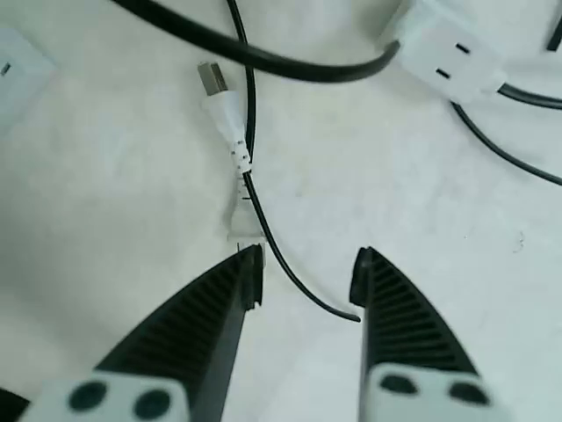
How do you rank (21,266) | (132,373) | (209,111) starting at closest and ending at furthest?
1. (132,373)
2. (209,111)
3. (21,266)

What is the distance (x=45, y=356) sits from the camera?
250 millimetres

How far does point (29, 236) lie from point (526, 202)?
276 mm

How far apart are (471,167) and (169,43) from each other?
165mm

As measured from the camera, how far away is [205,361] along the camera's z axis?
3.32 inches

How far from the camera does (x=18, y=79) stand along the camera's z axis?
0.187 metres

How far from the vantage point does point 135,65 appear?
18.7cm

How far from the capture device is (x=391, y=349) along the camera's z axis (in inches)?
3.45

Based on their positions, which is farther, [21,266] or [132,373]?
[21,266]

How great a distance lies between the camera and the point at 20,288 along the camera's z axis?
0.230 m

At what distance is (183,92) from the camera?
193 mm

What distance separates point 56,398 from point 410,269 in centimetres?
20.1

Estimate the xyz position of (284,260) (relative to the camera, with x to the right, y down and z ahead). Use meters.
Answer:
(-0.003, 0.028, 0.225)

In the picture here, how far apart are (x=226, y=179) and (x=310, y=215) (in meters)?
0.050

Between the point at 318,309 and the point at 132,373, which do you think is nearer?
the point at 132,373

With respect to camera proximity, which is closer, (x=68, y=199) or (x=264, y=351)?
(x=68, y=199)

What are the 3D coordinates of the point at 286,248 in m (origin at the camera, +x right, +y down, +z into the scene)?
(-0.002, 0.021, 0.227)

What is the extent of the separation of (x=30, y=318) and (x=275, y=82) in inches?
7.91

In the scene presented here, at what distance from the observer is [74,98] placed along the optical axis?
192 millimetres

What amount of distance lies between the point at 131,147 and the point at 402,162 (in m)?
0.141

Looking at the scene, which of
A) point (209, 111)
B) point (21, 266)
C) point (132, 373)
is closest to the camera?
point (132, 373)

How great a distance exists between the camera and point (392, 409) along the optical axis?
70mm

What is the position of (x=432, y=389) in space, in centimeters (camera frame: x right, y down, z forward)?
(2.7, 3.3, 7.5)
